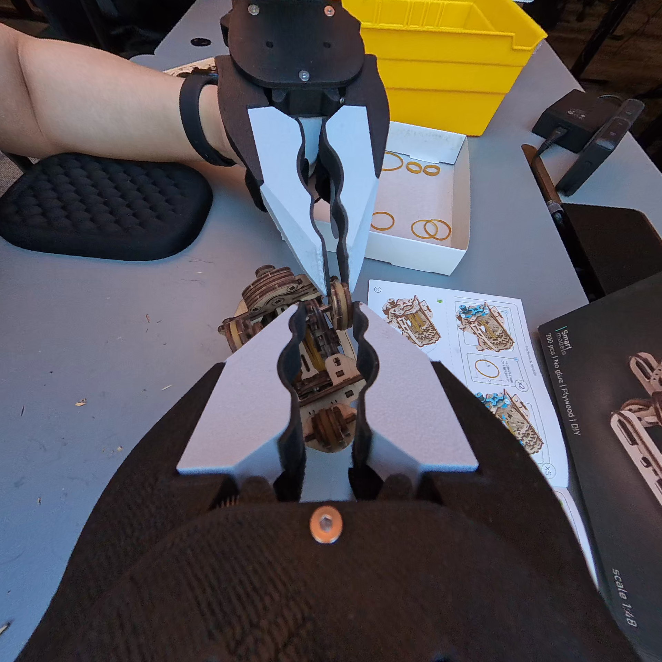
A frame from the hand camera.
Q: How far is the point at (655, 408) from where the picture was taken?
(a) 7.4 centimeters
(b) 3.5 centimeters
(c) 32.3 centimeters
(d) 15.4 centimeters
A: d
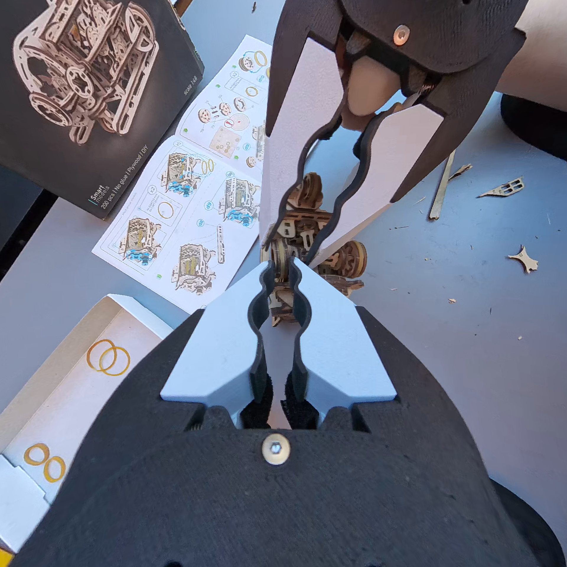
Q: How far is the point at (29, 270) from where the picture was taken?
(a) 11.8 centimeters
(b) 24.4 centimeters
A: b
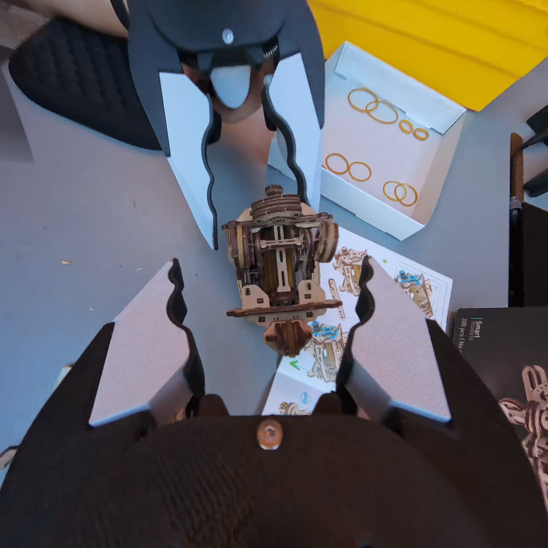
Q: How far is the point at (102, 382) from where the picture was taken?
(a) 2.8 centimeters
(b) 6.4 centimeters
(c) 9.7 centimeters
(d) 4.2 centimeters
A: b
